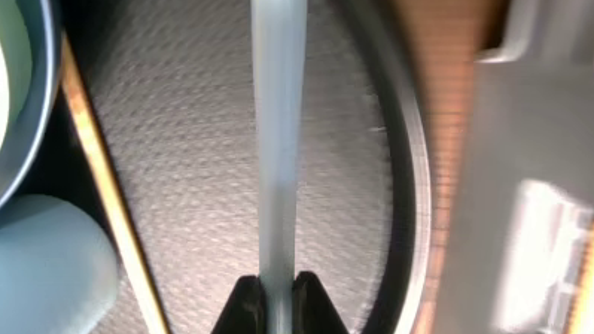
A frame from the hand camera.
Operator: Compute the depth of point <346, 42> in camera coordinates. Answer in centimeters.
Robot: 20 centimeters
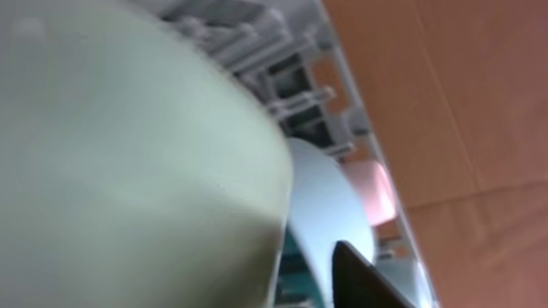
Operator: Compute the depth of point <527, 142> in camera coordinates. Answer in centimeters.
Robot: 42 centimeters
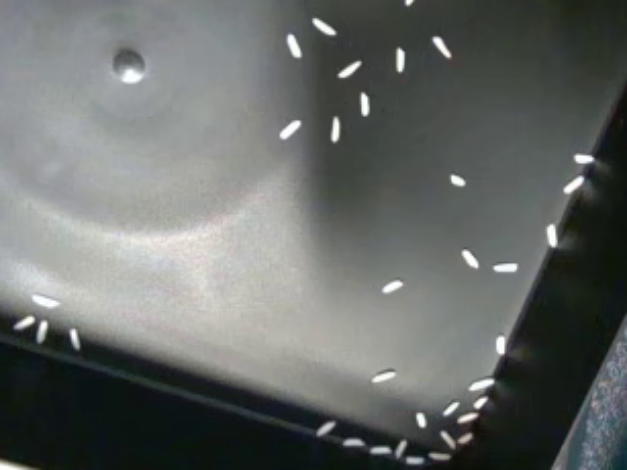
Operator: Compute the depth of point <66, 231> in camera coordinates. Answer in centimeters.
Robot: 22 centimeters
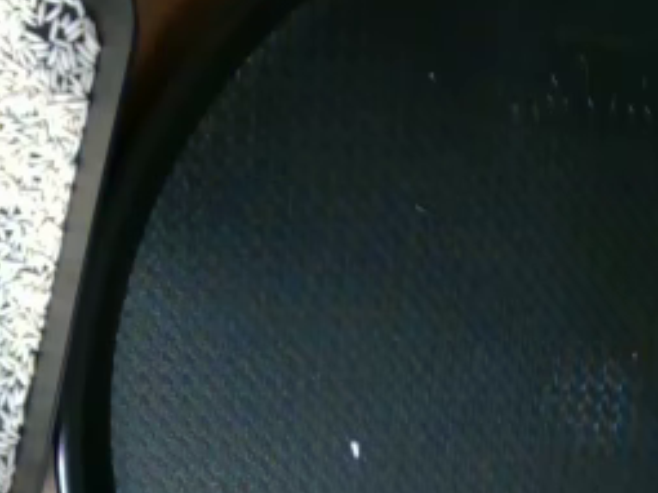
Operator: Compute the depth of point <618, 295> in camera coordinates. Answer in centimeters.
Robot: 29 centimeters
